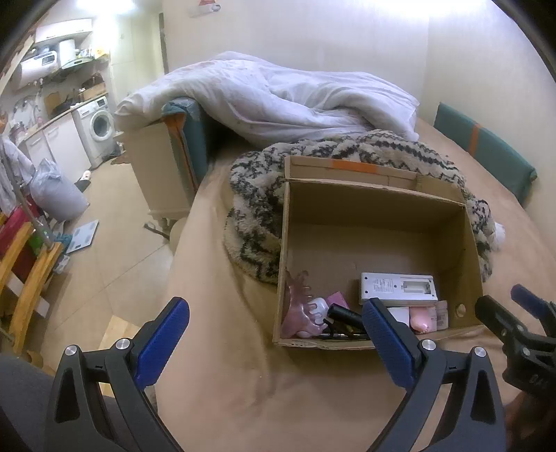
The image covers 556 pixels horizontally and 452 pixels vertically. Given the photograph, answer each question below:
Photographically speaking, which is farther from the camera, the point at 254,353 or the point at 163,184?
the point at 163,184

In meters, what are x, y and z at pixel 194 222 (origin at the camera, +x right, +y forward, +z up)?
(-0.171, 0.425, 0.030)

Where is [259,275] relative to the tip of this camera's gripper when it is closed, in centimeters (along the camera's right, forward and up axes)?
(-2.4, 18.1, -2.3)

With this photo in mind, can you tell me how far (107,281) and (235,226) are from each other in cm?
96.1

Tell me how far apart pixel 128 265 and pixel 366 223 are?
1.079m

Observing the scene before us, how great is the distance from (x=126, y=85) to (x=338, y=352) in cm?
355.2

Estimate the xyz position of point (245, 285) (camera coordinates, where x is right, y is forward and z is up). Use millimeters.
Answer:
(-46, 312, -74)

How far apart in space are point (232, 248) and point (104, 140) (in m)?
2.714

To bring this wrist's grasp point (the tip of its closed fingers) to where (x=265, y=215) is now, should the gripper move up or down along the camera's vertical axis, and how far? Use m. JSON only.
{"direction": "up", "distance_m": 0.066}

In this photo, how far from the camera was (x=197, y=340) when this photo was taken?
0.252m

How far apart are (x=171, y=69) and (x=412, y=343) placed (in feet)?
6.359

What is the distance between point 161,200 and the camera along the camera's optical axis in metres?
0.862

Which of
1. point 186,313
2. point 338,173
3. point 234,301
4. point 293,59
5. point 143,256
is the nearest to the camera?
point 186,313

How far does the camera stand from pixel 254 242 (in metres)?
0.311

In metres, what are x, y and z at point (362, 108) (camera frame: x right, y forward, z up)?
(0.293, 0.589, 0.434)

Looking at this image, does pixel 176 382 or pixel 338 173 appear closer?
pixel 176 382

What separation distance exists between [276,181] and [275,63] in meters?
1.423

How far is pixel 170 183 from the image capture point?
767 mm

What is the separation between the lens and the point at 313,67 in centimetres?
121.4

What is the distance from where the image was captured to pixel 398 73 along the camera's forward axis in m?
1.139

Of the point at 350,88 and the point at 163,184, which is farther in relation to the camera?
the point at 163,184

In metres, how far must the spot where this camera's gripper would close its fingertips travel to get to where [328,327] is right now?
0.169

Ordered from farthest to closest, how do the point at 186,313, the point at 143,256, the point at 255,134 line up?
the point at 143,256 → the point at 255,134 → the point at 186,313

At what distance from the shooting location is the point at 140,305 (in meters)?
0.765

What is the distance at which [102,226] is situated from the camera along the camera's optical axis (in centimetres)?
109.3

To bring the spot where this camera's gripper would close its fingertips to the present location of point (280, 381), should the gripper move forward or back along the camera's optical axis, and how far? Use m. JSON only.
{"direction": "forward", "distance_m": 0.087}

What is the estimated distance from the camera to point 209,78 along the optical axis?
0.399 meters
